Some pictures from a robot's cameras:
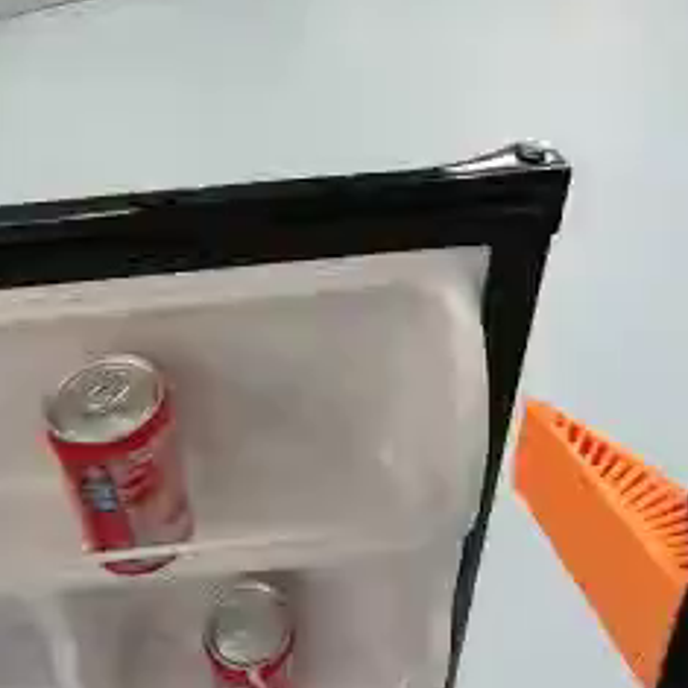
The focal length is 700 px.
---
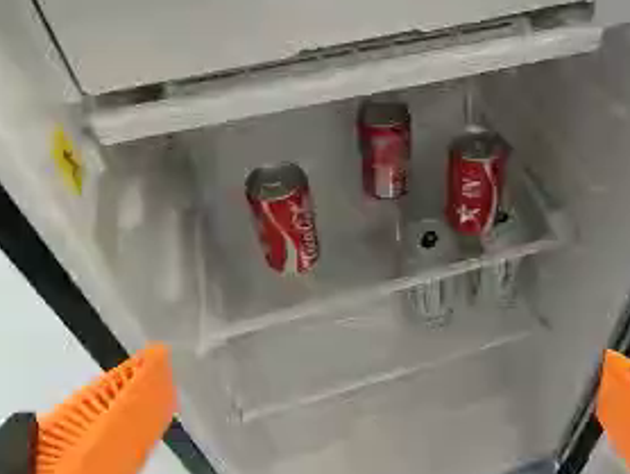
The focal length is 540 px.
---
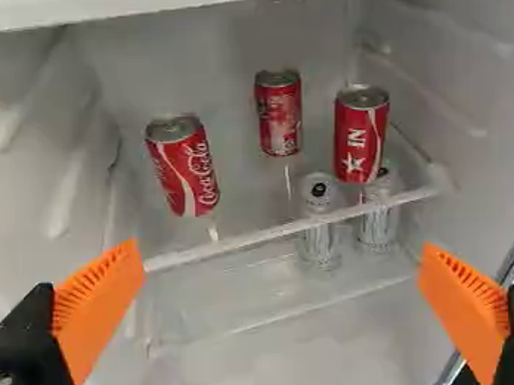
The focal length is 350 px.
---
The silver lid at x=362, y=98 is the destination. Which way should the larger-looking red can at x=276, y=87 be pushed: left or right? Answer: right
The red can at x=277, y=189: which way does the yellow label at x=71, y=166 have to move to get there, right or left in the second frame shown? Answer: right
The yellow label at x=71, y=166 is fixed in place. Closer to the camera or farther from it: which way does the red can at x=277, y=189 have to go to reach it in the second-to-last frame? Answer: closer
